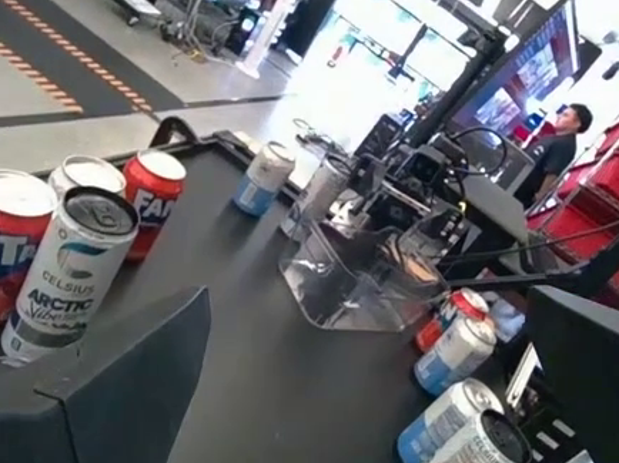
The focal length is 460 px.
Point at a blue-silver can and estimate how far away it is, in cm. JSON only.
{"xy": [468, 398], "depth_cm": 50.3}
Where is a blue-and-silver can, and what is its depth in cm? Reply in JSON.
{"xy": [268, 170], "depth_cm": 76.7}
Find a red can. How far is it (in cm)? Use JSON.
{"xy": [6, 207], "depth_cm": 33.4}
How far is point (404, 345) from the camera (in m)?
0.76
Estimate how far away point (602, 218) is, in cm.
259.8
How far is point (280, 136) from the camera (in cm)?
389.5
